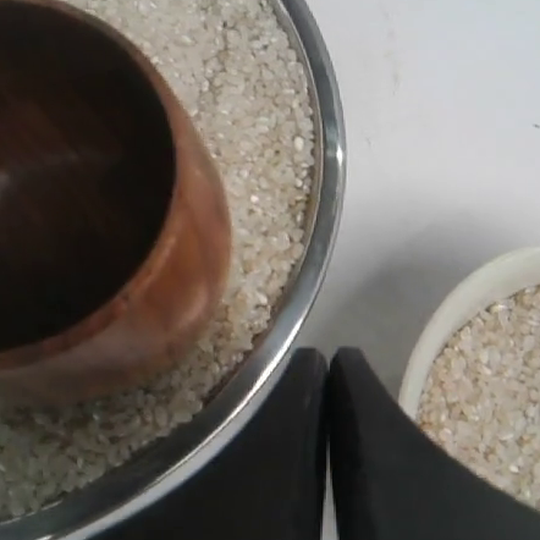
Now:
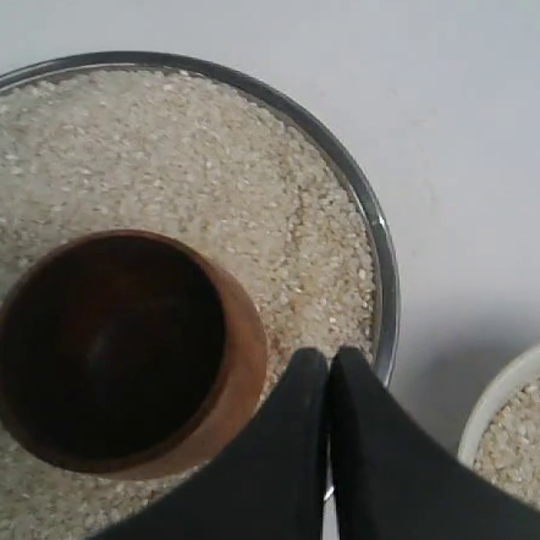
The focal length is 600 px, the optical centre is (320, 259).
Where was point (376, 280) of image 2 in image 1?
[317, 153]
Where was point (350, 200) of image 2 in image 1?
[290, 46]
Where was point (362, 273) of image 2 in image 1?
[298, 141]
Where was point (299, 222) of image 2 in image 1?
[221, 69]
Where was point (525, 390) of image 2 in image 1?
[491, 309]
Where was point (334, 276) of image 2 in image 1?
[261, 143]
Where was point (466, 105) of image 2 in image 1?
out of view
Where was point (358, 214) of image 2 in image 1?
[300, 64]
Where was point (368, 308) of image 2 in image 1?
[303, 188]
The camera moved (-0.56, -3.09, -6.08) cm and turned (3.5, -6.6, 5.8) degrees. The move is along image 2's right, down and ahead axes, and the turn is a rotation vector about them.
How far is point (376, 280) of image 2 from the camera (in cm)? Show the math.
Match in image 1: (317, 153)
Lens distortion: small
Corrected for the turn = (317, 153) rotated by (-3.5, 6.6, -5.8) degrees = (377, 187)
Parallax in y = 187 - 280 = -93 px
Pixels from centre = 187 - 259 = -72 px
Depth = (focal length · move down - pixels from centre · move ahead) / parallax = (600 · (-3.09) - (-72) · (-6.08)) / (-93) = (-1854 - 437.76) / (-93) = -2291.76 / (-93) = 24.6 cm
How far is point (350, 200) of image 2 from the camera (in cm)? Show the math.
Match in image 1: (290, 46)
Lens distortion: small
Corrected for the turn = (290, 46) rotated by (-3.5, 6.6, -5.8) degrees = (340, 87)
Parallax in y = 87 - 200 = -113 px
Pixels from centre = 87 - 259 = -172 px
Depth = (focal length · move down - pixels from centre · move ahead) / parallax = (600 · (-3.09) - (-172) · (-6.08)) / (-113) = (-1854 - 1045.76) / (-113) = -2899.76 / (-113) = 25.7 cm
